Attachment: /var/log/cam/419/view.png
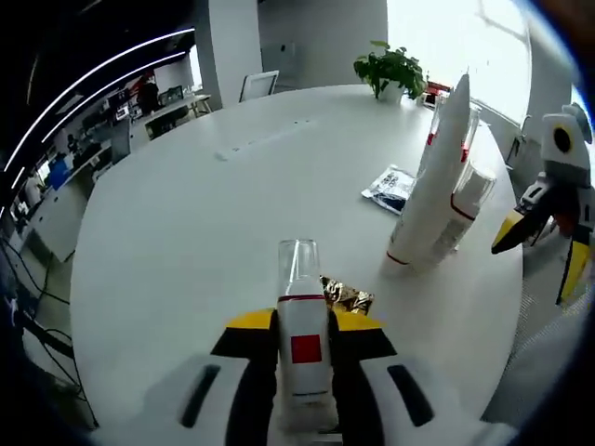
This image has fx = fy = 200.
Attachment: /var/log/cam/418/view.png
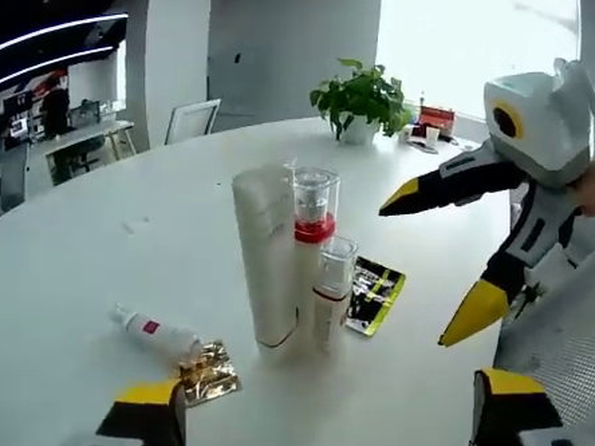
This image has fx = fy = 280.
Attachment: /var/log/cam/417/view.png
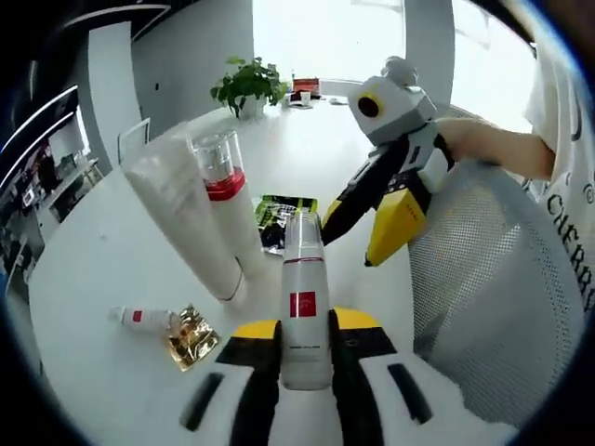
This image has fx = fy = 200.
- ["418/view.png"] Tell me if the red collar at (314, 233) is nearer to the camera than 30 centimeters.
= Yes
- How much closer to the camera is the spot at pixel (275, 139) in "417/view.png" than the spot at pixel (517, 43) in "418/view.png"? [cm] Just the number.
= 80.3
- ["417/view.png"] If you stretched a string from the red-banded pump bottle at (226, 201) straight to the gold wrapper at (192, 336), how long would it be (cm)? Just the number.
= 15.9
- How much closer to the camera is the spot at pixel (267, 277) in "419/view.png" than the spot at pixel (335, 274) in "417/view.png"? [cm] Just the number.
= 4.4
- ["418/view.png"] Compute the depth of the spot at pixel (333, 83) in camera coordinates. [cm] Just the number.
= 95.8
